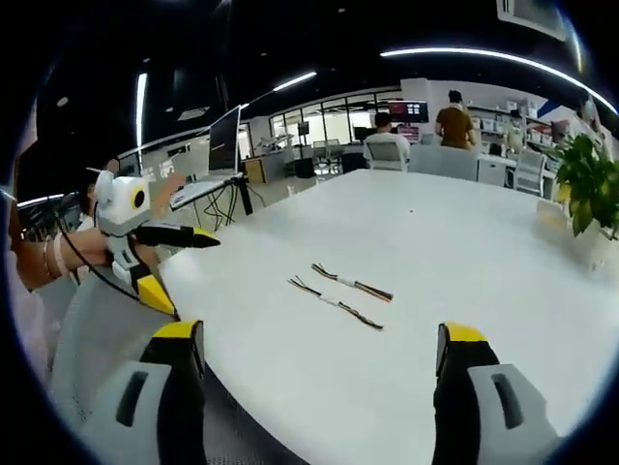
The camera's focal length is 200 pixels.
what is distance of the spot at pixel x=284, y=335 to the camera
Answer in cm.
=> Roughly 25.0 centimetres.
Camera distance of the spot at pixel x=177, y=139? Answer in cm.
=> Roughly 438.4 centimetres.
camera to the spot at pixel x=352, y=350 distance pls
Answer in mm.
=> Roughly 218 millimetres.
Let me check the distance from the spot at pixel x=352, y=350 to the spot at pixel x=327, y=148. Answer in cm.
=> Roughly 578.9 centimetres.
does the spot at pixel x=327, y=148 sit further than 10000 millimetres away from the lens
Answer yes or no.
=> No.
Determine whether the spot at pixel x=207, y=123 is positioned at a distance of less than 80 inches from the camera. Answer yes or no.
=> No.
